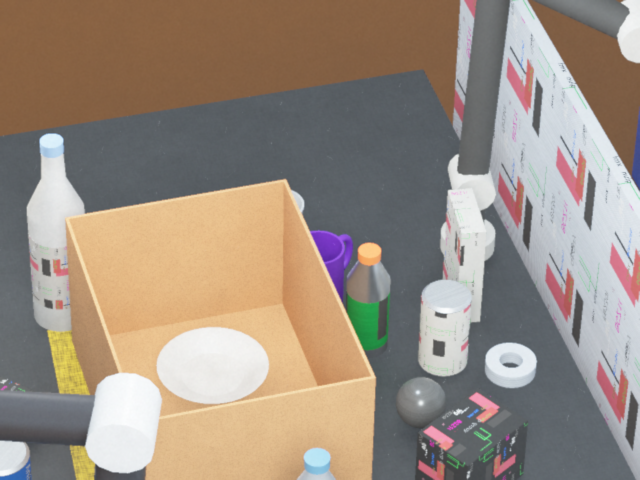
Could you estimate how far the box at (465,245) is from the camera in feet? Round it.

12 feet.

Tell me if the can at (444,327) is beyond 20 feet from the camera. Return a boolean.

False

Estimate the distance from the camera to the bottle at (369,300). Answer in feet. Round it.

12 feet.

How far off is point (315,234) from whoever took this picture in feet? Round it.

12 feet.

